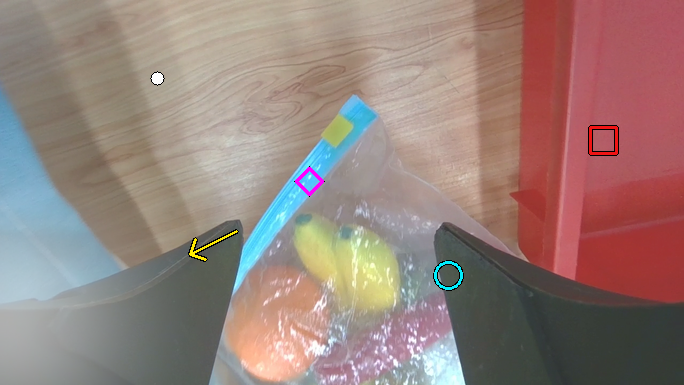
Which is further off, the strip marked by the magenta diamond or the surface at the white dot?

surface at the white dot

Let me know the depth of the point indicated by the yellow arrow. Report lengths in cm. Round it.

11

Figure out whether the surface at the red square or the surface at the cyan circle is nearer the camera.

surface at the cyan circle

